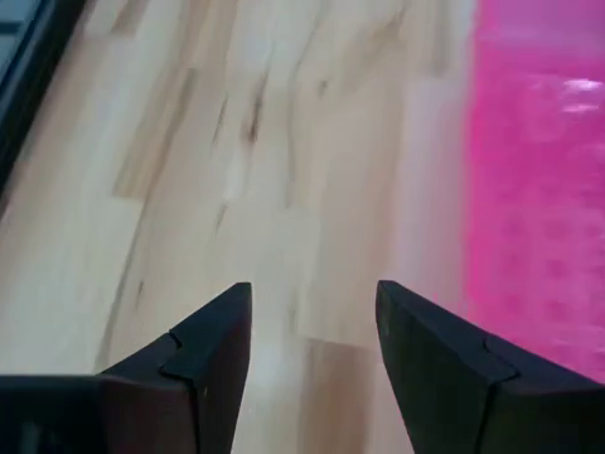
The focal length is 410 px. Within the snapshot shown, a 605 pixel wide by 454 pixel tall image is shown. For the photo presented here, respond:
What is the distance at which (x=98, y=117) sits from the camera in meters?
0.248

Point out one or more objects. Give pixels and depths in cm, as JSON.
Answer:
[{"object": "lid", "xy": [579, 188], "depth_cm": 19.6}]

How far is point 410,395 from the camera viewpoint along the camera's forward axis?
8.5 centimetres

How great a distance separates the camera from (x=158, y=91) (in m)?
0.250

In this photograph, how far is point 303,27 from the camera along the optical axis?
0.833ft

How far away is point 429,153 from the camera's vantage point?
21.2cm

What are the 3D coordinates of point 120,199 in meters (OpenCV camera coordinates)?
(-0.103, -0.015, 0.224)

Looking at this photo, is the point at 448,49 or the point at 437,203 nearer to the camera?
the point at 437,203

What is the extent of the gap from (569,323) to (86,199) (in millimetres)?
248

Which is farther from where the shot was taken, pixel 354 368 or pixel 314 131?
pixel 314 131

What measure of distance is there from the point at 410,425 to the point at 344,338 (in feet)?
0.321

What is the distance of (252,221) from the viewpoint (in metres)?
0.209

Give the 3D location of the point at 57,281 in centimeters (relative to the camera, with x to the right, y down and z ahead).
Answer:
(-13.2, 2.9, 21.0)

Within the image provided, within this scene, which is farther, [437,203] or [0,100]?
[0,100]

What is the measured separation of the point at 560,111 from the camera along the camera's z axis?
0.211 meters

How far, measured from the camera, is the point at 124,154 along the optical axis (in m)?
0.235

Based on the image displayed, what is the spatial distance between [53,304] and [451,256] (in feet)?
0.662

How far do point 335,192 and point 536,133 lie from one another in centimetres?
10.3
